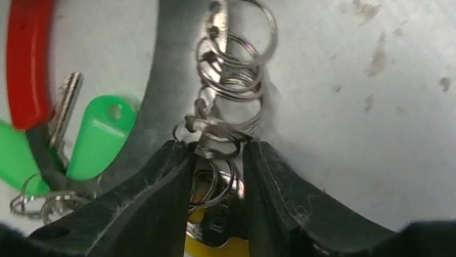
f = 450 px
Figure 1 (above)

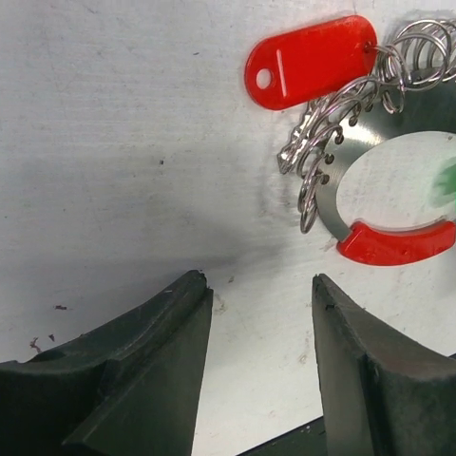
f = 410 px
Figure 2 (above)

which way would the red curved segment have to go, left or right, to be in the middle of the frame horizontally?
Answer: left
